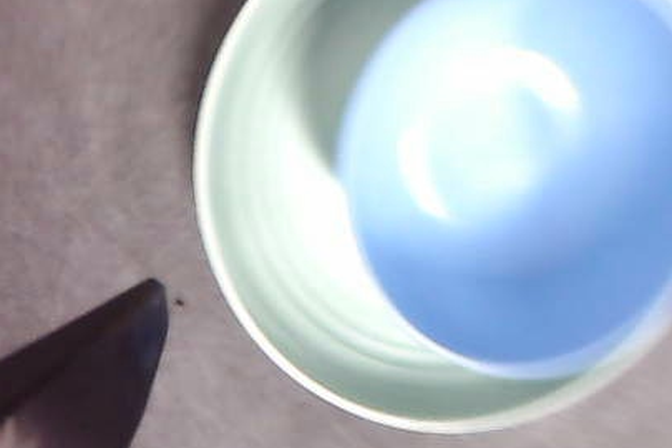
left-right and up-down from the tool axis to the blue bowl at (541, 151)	Right 1.4 inches, then down 1.9 inches
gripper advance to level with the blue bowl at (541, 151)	6.8 inches
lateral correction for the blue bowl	Right
